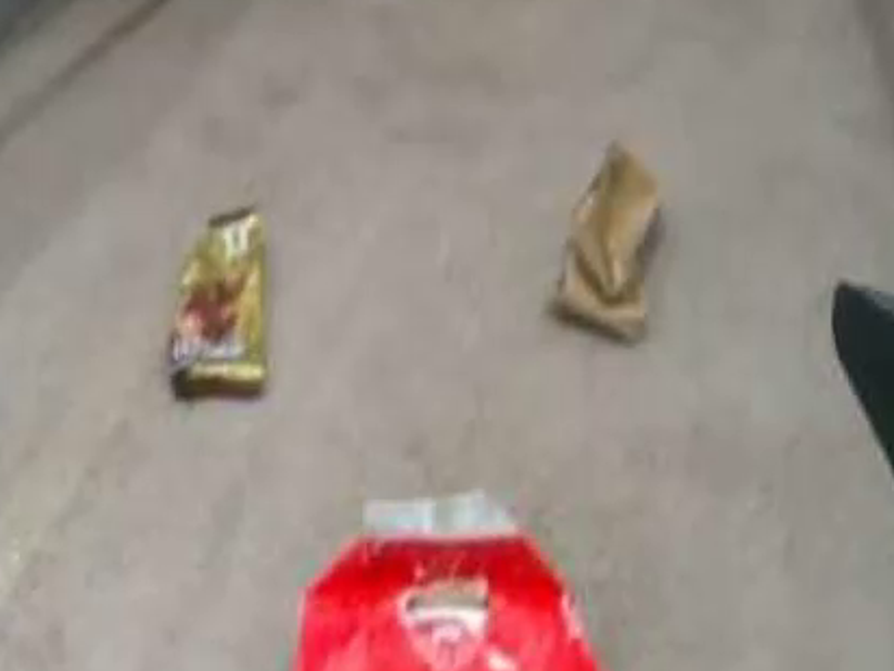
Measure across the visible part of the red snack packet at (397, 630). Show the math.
Physical size ≈ 14.5 cm
Edge pixels: (301, 641), (573, 611)
Apparent size = √((573 - 301)² + (641 - 611)²) = 274 px
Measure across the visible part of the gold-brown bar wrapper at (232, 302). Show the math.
Physical size ≈ 6.9 cm
Edge pixels: (179, 302), (263, 302)
Apparent size = 263 - 179 = 84 px
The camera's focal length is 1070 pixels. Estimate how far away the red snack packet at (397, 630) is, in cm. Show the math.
Distance from the camera = focal length · physical size / apparent size = 1070 · 14.5 / 274 = 56.6 cm
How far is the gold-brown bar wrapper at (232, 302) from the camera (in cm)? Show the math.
Distance from the camera = focal length · physical size / apparent size = 1070 · 6.9 / 84 = 87.9 cm
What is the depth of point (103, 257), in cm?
98.6
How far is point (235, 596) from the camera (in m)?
0.642
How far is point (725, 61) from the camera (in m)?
1.231
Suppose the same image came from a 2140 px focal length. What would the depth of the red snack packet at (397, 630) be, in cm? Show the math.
Distance from the camera = focal length · physical size / apparent size = 2140 · 14.5 / 274 = 113.2 cm
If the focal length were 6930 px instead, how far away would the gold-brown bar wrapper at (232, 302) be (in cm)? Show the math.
Distance from the camera = focal length · physical size / apparent size = 6930 · 6.9 / 84 = 569.2 cm
